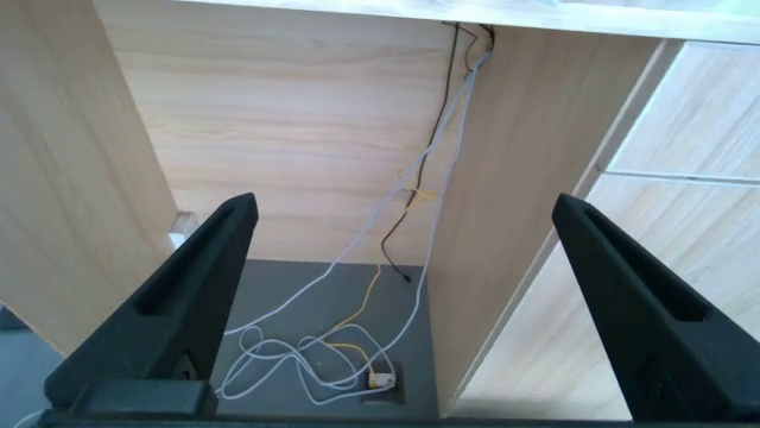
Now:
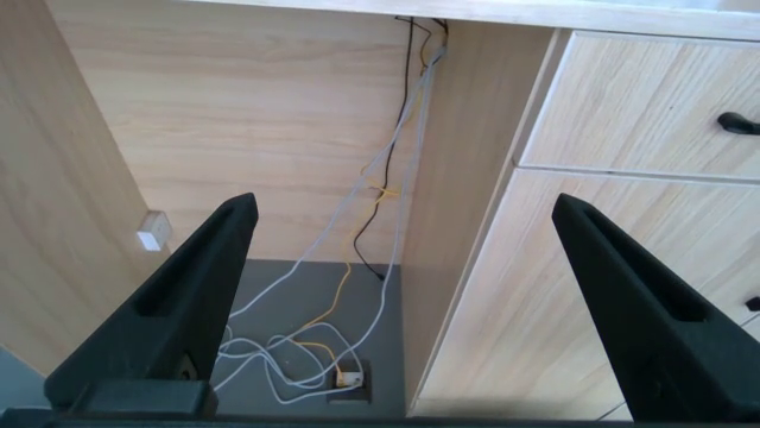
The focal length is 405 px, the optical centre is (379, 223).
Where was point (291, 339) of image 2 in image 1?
[322, 340]
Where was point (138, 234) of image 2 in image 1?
[169, 236]
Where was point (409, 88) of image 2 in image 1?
[448, 92]
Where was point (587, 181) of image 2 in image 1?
[669, 186]
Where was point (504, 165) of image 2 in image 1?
[586, 170]
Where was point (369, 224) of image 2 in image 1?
[398, 225]
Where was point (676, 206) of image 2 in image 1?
[754, 210]
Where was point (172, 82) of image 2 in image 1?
[214, 85]
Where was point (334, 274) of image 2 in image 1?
[365, 275]
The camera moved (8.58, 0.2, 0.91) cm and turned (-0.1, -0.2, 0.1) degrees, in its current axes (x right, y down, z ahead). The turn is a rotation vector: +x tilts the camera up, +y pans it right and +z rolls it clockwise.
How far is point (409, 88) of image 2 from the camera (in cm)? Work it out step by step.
In image 1: (448, 92)
Lens distortion: small
Without the rotation = (448, 92) rotated by (0.1, 0.2, -0.1) degrees = (449, 91)
Parallax in x = 449 - 409 = 40 px
Pixels from centre = 449 - 379 = 70 px
Depth = (focal length · move right - pixels from centre · move ahead) / parallax = (405 · 8.58 - 70 · 0.91) / 40 = (3474.9 - 63.7) / 40 = 3411.2 / 40 = 85.3 cm
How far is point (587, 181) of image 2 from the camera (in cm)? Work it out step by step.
In image 1: (669, 186)
Lens distortion: small
Without the rotation = (669, 186) rotated by (0.1, 0.2, -0.1) degrees = (671, 185)
Parallax in x = 671 - 587 = 84 px
Pixels from centre = 671 - 379 = 292 px
Depth = (focal length · move right - pixels from centre · move ahead) / parallax = (405 · 8.58 - 292 · 0.91) / 84 = (3474.9 - 265.72) / 84 = 3209.18 / 84 = 38.2 cm
